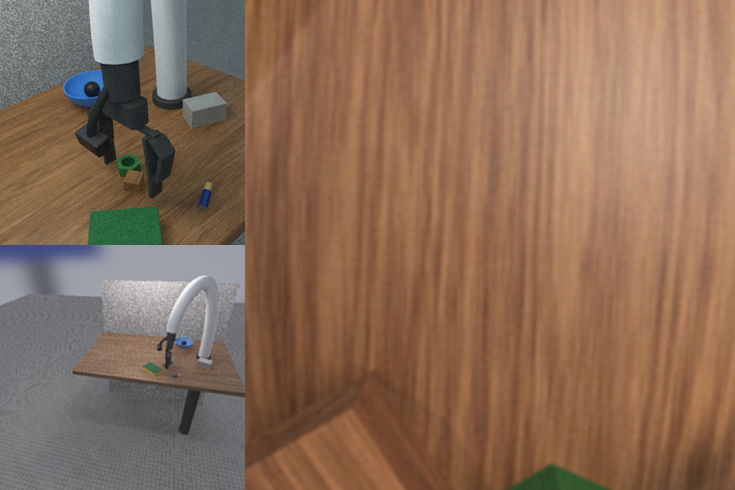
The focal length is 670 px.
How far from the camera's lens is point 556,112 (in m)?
0.10

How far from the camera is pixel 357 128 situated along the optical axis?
0.10m

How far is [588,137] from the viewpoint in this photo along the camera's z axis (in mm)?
106

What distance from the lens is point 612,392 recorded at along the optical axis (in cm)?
10.9

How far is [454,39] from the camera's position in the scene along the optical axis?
0.341 feet
